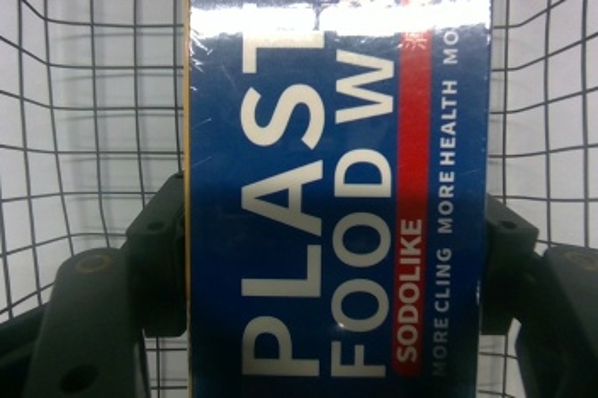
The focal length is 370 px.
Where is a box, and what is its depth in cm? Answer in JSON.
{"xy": [340, 87], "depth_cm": 5.6}
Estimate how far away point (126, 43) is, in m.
0.117
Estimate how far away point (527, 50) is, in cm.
11.5
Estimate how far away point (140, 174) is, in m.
0.118
